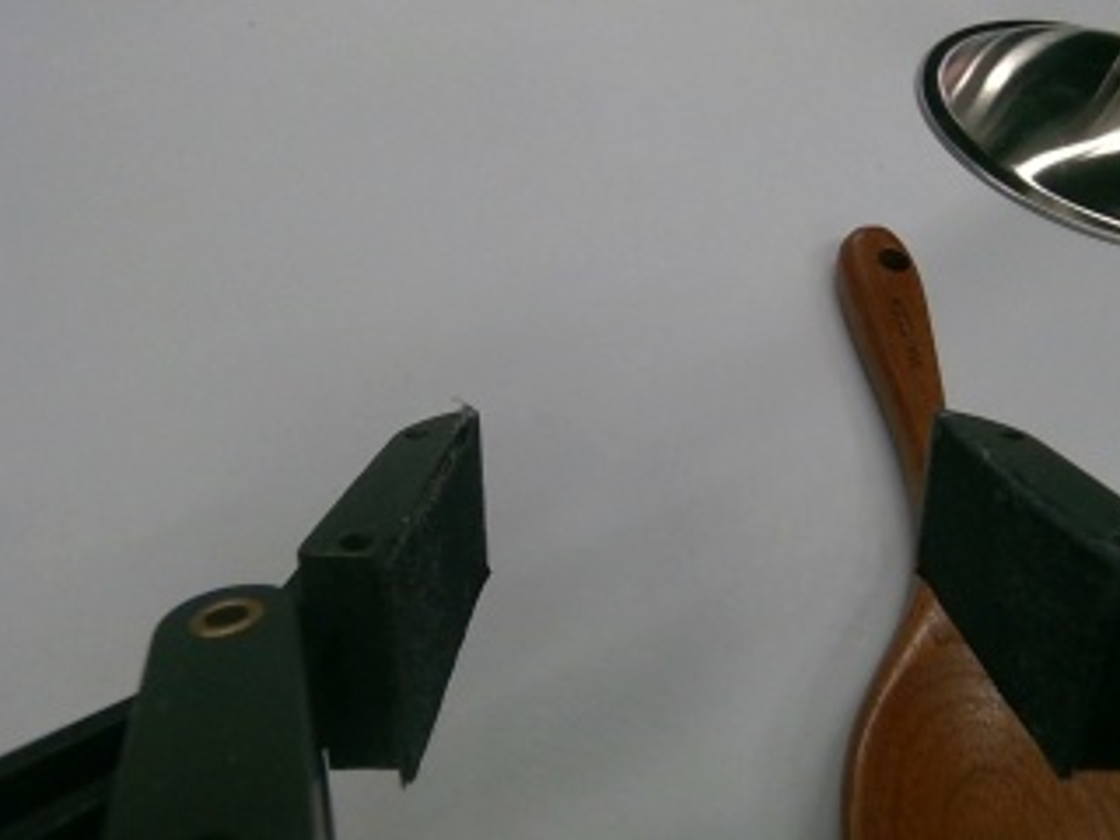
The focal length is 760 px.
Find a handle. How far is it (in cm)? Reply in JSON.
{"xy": [883, 299], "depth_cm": 20.5}
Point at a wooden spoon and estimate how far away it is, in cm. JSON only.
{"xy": [950, 778], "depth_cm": 14.4}
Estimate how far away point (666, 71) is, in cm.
28.6
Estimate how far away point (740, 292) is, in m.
0.22
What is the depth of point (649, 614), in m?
0.16
